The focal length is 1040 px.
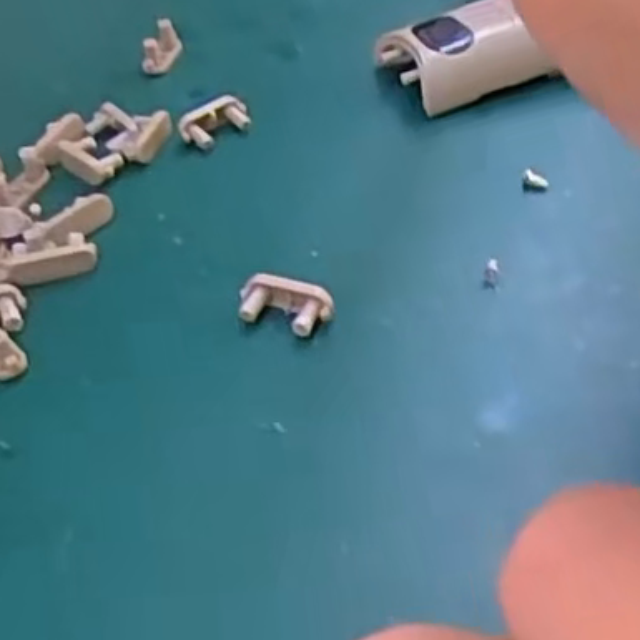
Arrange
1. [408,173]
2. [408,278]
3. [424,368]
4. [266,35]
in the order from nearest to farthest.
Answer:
[424,368] → [408,278] → [408,173] → [266,35]

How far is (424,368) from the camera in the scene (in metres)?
0.203

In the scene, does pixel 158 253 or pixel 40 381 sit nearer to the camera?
pixel 40 381

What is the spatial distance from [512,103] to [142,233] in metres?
0.102

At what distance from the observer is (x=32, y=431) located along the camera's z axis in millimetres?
199

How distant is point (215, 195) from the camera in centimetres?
25.1

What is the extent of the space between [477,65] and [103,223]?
104mm

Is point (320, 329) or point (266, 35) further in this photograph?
point (266, 35)

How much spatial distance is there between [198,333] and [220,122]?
0.076 metres

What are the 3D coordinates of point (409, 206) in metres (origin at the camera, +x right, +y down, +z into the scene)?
(0.021, -0.027, 0.244)

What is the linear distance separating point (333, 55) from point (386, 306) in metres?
0.112

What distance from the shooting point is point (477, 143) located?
0.257 meters

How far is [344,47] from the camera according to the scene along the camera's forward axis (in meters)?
0.303

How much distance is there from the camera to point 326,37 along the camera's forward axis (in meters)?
0.307

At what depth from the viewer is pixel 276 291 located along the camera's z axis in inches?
8.46

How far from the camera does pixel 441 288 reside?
22.1cm

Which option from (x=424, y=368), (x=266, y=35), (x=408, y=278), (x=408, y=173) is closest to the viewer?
(x=424, y=368)

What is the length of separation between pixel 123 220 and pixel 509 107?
103 mm

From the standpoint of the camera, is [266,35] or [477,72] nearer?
[477,72]

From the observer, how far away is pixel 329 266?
230 millimetres

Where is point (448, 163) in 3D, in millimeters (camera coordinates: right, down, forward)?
(31, -38, 254)

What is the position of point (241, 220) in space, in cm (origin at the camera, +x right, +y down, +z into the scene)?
(-1.8, -2.3, 24.4)

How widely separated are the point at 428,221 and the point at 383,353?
0.146ft
